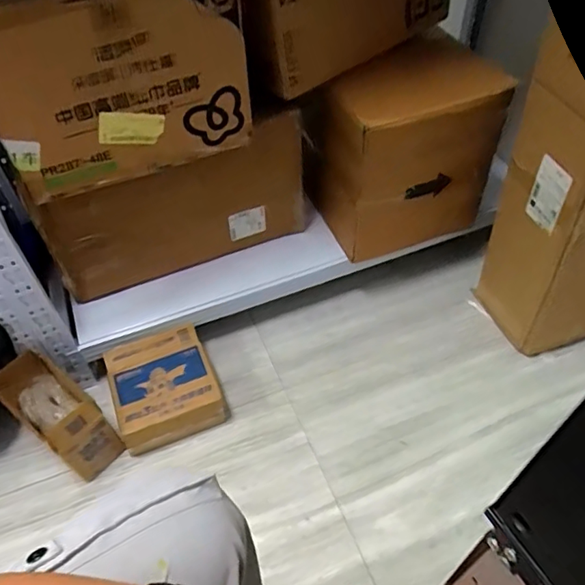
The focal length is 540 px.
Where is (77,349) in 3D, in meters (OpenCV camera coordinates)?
(-0.438, 0.116, 1.102)

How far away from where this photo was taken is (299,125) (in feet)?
3.426

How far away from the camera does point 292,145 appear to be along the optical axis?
1.078 metres

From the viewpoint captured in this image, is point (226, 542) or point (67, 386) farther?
point (67, 386)

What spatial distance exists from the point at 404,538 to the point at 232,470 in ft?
1.150

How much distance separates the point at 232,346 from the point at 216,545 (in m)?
0.831

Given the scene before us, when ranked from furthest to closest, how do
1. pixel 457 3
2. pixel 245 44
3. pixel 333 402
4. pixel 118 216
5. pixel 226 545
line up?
pixel 457 3 > pixel 333 402 > pixel 118 216 > pixel 245 44 > pixel 226 545

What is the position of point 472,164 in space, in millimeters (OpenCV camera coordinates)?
(366, -260, 1099)

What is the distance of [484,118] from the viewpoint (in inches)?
39.57

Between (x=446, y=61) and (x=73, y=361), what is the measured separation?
3.113 ft

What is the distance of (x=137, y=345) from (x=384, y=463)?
21.86 inches

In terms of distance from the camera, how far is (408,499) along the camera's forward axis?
100.4 centimetres

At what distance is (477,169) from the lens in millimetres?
1122

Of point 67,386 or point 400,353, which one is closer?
point 67,386

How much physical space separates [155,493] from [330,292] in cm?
91.9

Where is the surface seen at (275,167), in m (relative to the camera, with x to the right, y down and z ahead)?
(-0.034, -0.255, 1.099)

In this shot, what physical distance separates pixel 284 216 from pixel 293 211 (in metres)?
0.024

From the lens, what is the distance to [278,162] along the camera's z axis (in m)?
1.092

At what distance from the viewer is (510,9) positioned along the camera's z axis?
4.413 feet

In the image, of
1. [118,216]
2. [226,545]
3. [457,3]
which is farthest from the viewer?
[457,3]

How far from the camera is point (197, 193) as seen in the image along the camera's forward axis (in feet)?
3.494

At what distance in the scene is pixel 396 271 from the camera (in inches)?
54.48

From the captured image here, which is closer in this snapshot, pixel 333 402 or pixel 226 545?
pixel 226 545
